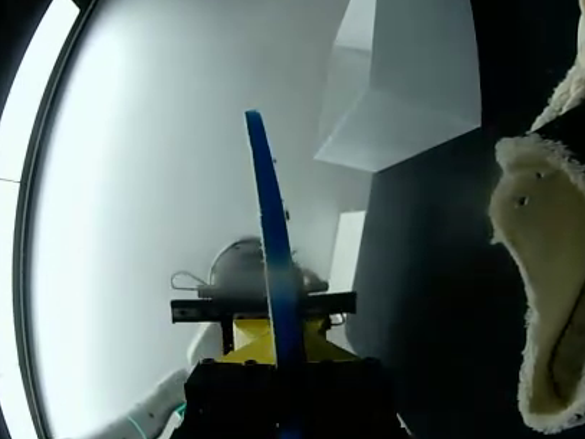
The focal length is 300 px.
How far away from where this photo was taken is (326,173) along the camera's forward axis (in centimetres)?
152.5

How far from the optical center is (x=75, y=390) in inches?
54.46

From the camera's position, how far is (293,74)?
148.3cm

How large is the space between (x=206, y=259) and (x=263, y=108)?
820mm

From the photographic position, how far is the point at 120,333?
1.425m

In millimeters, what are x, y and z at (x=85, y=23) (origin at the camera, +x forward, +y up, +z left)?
(1407, 1362, 1431)

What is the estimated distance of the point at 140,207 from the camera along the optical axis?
1.439 m

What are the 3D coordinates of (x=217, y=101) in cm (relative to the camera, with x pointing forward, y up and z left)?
(146.8, 61.4, 38.8)

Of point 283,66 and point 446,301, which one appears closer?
point 446,301

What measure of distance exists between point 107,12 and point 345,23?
191.7cm

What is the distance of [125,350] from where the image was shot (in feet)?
4.685

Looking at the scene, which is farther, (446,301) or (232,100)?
(232,100)

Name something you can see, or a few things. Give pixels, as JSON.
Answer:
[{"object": "insole", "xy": [268, 256]}]

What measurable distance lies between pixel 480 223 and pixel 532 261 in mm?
164

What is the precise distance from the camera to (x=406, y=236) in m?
0.449

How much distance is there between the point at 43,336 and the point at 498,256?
7.393 feet

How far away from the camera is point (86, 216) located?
140.8cm

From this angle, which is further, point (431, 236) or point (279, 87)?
point (279, 87)
